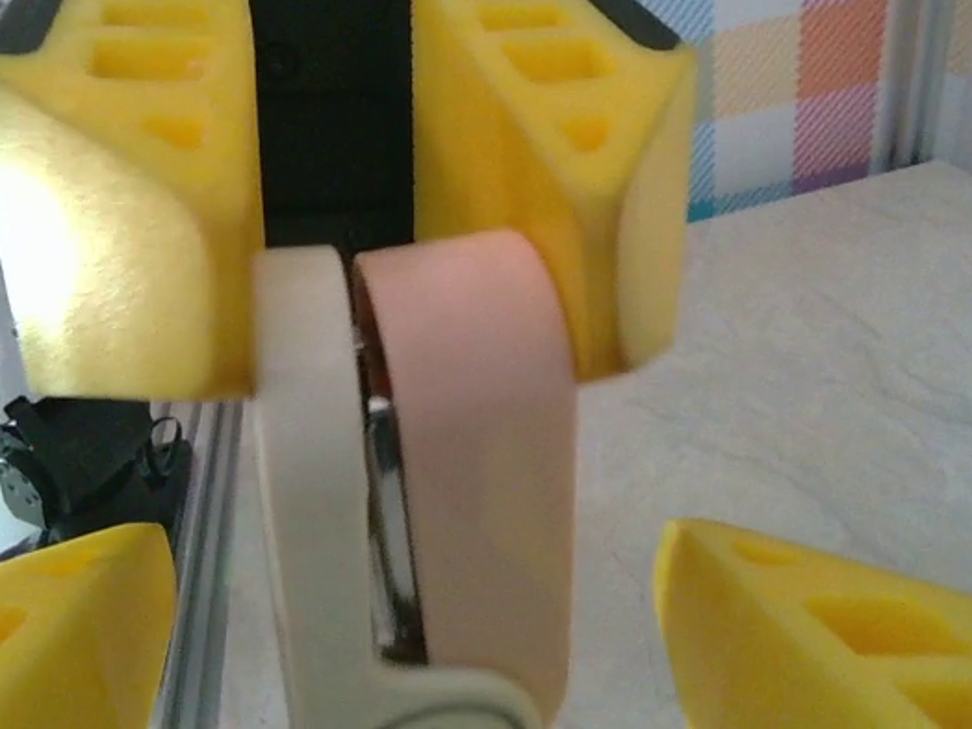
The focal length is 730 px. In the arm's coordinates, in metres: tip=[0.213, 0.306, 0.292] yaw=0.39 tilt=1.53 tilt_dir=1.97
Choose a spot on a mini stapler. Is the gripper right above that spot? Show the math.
Mini stapler: at (455, 433)
Spot straight below the gripper: (411, 561)
Offset right in the image ≈ 0.010 m
Offset up in the image ≈ -0.021 m (as if seen from straight overhead; perspective puts the point's pixel above the landing spot)
Image right, in the arm's axes = (cos(yaw), sin(yaw)) = (cos(0.39), sin(0.39)) = (0.925, 0.380)
Image up, in the arm's axes = (-sin(yaw), cos(yaw)) = (-0.380, 0.925)
Move = offset right × image right + offset up × image up = 0.010 × (0.925, 0.380) + (-0.021) × (-0.380, 0.925) = (0.017, -0.016) m
Goal = tip + move = (0.213, 0.306) + (0.017, -0.016) = (0.230, 0.290) m
Length of the move = √(0.017² + (-0.016)²) = 0.023 m
Lined up (within 0.02 m)? 0.023 ≥ 0.02, so no
